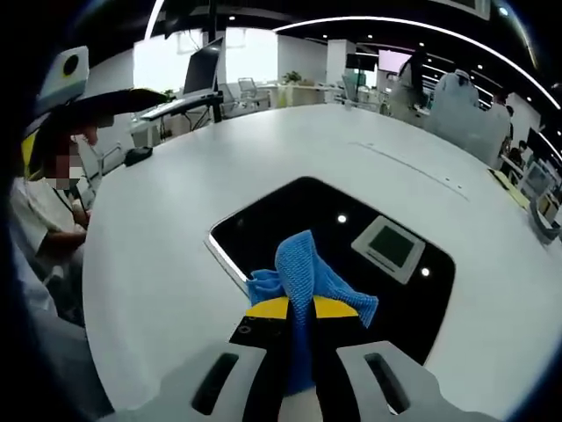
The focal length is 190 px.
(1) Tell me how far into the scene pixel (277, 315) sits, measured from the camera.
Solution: about 8.5cm
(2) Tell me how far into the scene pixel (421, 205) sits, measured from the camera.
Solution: about 22.5cm
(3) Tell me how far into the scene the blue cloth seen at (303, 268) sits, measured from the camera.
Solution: about 11.9cm
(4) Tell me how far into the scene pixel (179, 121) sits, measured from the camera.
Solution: about 281.3cm
